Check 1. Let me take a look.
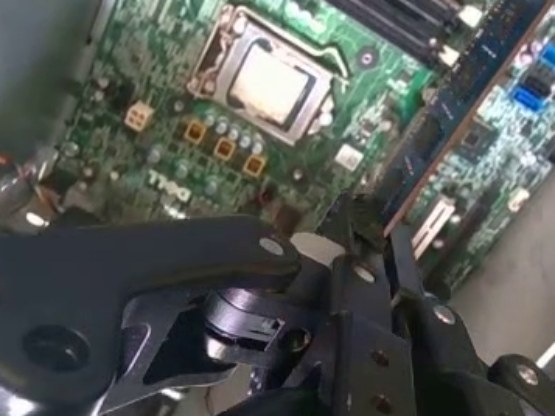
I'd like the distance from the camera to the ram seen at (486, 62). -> 0.143 metres
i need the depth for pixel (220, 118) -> 0.351 metres
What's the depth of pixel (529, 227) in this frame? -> 0.328 metres
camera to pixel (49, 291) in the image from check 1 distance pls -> 0.078 metres
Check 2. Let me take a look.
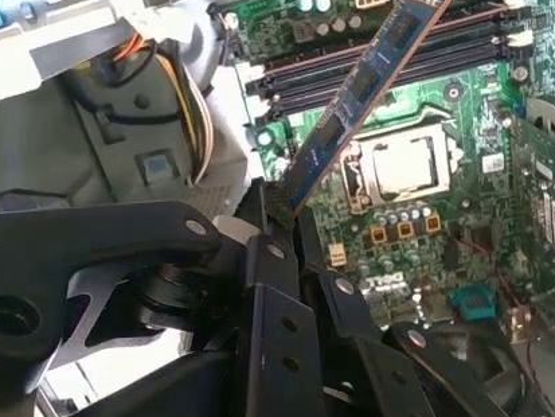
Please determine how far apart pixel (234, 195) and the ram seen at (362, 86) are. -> 0.165 metres
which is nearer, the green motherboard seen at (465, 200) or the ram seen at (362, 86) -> the ram
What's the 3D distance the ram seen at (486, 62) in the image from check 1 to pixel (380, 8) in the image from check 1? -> 0.180 metres
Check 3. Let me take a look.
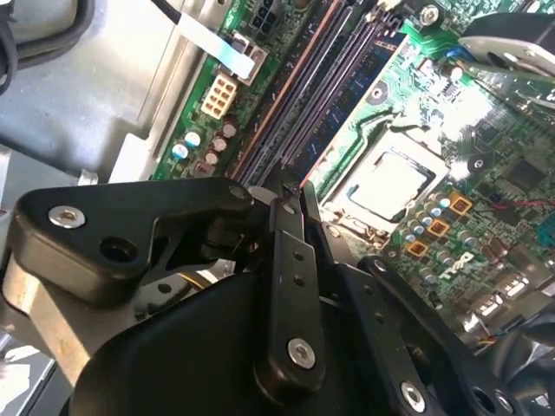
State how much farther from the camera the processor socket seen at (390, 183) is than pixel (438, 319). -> 0.094 metres
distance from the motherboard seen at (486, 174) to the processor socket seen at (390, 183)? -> 0.058 metres
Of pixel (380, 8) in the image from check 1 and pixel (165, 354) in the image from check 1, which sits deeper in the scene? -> pixel (380, 8) in the image from check 1
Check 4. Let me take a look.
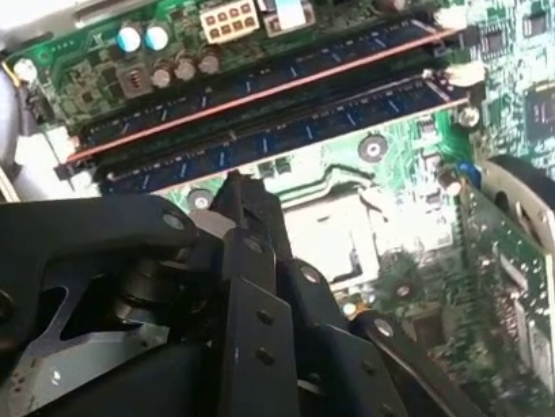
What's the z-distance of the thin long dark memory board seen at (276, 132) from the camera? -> 0.198 metres
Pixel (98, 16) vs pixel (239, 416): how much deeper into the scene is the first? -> 0.132 metres
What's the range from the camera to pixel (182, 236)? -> 0.106 metres
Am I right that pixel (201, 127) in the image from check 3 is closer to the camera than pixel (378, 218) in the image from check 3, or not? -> yes
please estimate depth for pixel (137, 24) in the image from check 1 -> 0.340 metres
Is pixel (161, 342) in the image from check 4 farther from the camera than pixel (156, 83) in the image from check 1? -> no
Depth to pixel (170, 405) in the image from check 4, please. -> 0.071 metres
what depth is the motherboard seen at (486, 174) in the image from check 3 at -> 0.198 metres
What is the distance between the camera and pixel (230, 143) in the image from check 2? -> 0.355 metres
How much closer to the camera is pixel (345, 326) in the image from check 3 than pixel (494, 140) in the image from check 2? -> 0.258 metres
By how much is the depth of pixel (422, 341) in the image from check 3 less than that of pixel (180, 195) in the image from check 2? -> 0.239 metres
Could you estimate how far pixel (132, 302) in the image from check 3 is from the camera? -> 0.072 metres
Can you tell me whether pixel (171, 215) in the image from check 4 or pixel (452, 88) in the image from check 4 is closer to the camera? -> pixel (171, 215) in the image from check 4
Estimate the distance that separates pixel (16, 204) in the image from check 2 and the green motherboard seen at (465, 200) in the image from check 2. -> 0.274 metres
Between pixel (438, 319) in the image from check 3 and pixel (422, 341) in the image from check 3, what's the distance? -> 0.012 metres
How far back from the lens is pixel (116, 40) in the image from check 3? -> 0.174 metres
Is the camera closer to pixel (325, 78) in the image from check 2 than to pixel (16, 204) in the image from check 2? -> no
